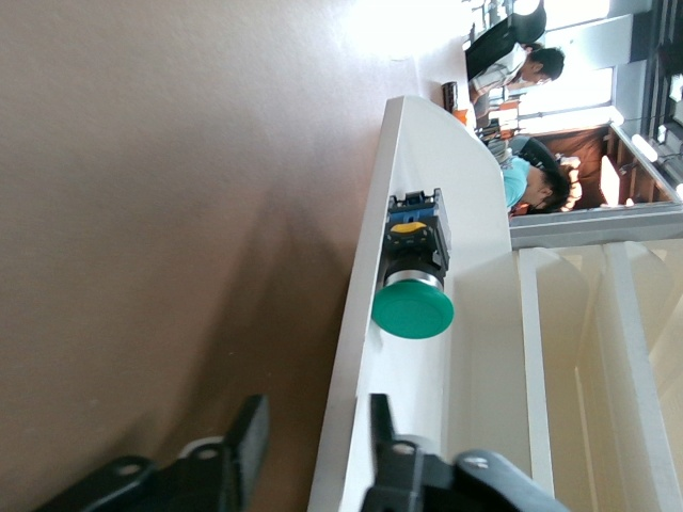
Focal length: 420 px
[request] What's the depth to point (637, 325)?
[reply] 28.9 centimetres
[request] The button: less than 15 centimetres from camera?
[reply] no
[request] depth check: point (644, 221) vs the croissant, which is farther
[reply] croissant not visible
[request] Find out if point (104, 171) is farther than 8 centimetres from the camera
[reply] yes
